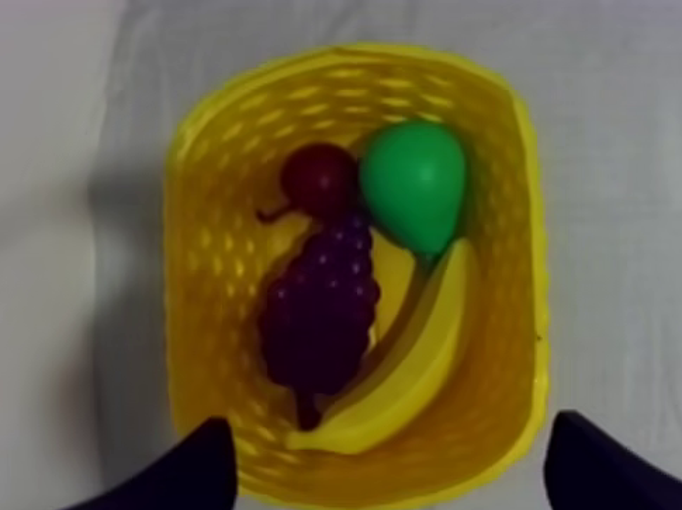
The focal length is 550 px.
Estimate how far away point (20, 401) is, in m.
0.308
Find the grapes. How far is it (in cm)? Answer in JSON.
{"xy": [321, 316], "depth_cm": 31.6}
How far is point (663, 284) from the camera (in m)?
0.343
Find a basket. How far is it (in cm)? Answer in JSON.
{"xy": [525, 351], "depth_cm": 25.8}
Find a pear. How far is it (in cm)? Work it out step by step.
Position in the image: (415, 183)
Endpoints: (398, 241), (426, 121)
Apparent size = sqrt((426 - 398)**2 + (241 - 121)**2) = 123 px
True size ~ 7.1 cm
Distance = focal length * true size / apparent size = 550 * 7.1 / 123 = 31.7 cm
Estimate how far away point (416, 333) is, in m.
0.314
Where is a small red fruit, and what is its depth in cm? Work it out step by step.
Position in the image: (318, 180)
Endpoints: (305, 147), (308, 214)
Apparent size = sqrt((308 - 305)**2 + (214 - 147)**2) = 67 px
True size ~ 4.0 cm
Distance = focal length * true size / apparent size = 550 * 4.0 / 67 = 32.8 cm
